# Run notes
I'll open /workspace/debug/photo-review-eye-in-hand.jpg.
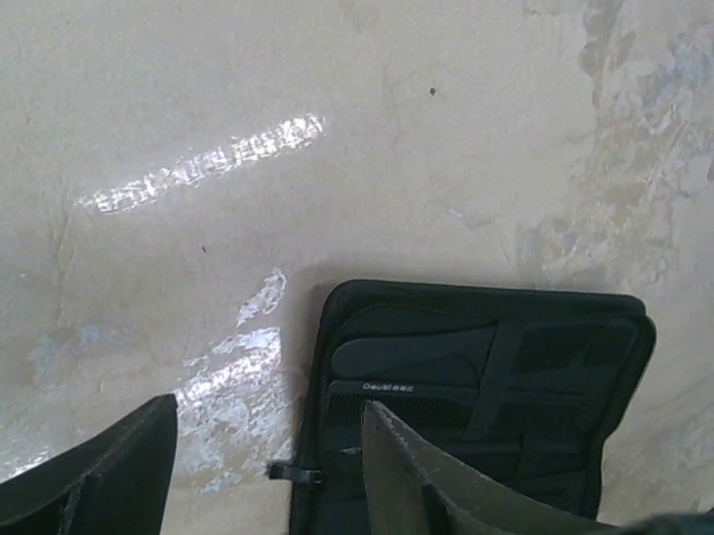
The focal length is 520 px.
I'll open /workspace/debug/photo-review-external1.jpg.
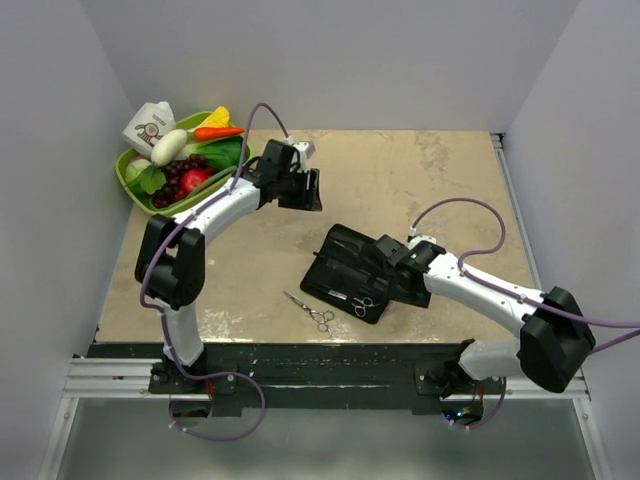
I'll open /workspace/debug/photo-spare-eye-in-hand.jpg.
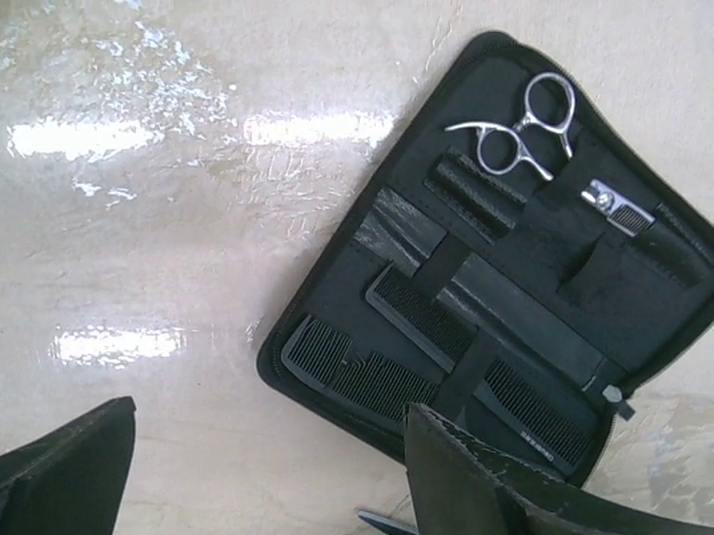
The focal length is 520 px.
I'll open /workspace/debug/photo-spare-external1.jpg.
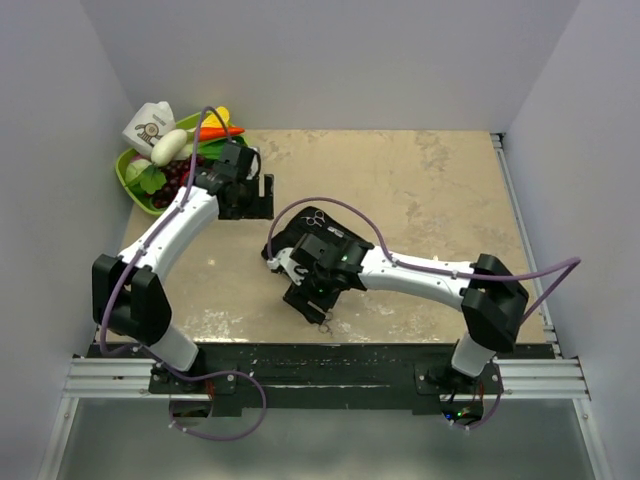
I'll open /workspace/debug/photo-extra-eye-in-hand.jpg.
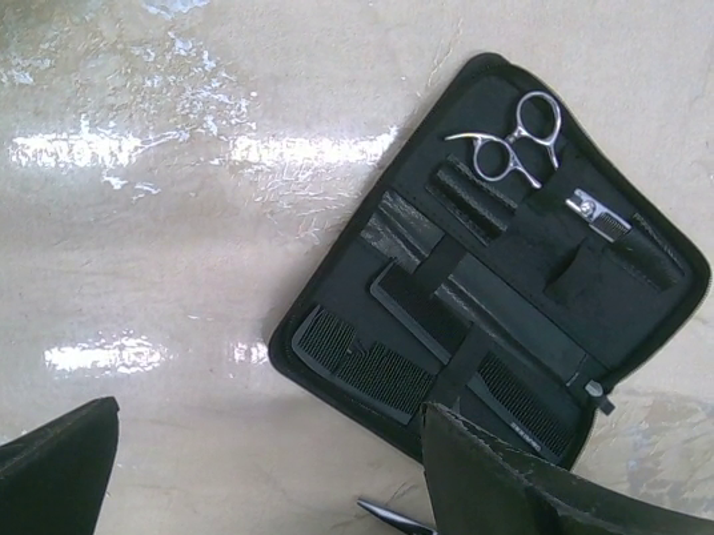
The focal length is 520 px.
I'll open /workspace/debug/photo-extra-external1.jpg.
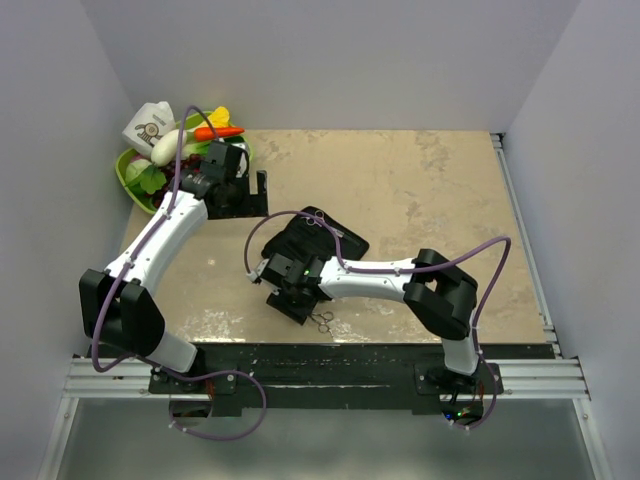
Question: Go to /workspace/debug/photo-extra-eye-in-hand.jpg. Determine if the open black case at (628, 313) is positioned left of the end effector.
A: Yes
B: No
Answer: B

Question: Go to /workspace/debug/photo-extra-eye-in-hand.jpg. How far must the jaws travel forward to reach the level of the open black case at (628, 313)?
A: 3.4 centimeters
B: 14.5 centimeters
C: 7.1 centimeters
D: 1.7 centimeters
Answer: B

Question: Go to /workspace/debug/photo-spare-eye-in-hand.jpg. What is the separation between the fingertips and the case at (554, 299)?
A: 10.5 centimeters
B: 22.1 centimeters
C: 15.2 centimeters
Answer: B

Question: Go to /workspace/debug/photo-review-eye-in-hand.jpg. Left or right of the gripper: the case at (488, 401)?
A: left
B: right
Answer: B

